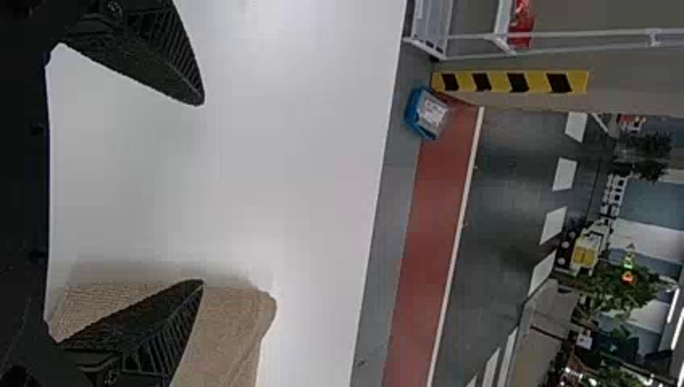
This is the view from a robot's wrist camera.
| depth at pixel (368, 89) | 0.4 m |
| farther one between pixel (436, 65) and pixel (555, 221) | pixel (555, 221) |
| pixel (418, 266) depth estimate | 2.5 m |
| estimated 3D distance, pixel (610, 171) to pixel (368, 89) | 13.5 m |
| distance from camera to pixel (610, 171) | 10.9 m |
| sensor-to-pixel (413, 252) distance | 2.4 m |
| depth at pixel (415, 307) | 2.6 m |
